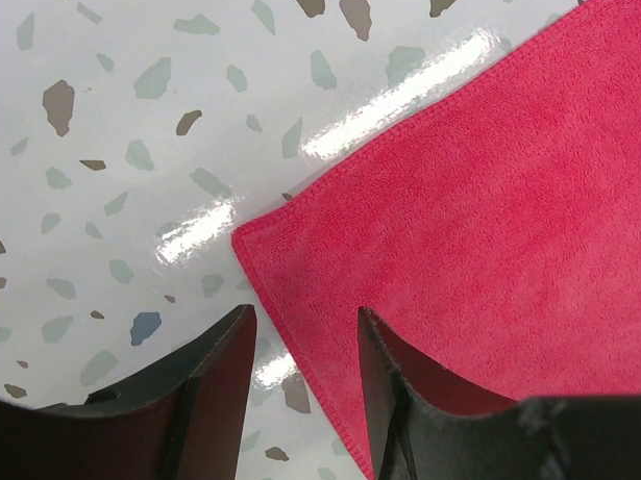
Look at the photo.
**Question:** What distance is the towel @ [488, 181] from the camera at? Roughly is fine. Tell me briefly.
**Answer:** Maybe 19 centimeters.

**Question:** i need the depth for point [531, 206]
Roughly is fine. Answer in a sentence.
**Answer:** It's 19 centimeters away.

**Question:** depth of point [164, 15]
Roughly is fine. Tell me briefly.
**Answer:** Around 17 centimeters.

**Question:** How far back from the lens is point [168, 258]? Roughly is fine. Tell me briefly.
**Answer:** 19 centimeters.

**Question:** Camera distance of point [488, 132]? Roughly is fine. Tell me briefly.
**Answer:** Estimated at 19 centimeters.

**Question:** what is distance of point [638, 276] to the camera
Roughly is fine. Answer in a sentence.
**Answer:** The depth is 20 centimeters.

**Question:** What is the direct line distance between the towel @ [488, 181] and point [168, 258]? Roughly is fine. Tell me briefly.
**Answer:** roughly 15 centimeters

**Question:** Looking at this photo, what's the depth of point [613, 173]? Roughly is fine. Tell me briefly.
**Answer:** Somewhere near 19 centimeters.

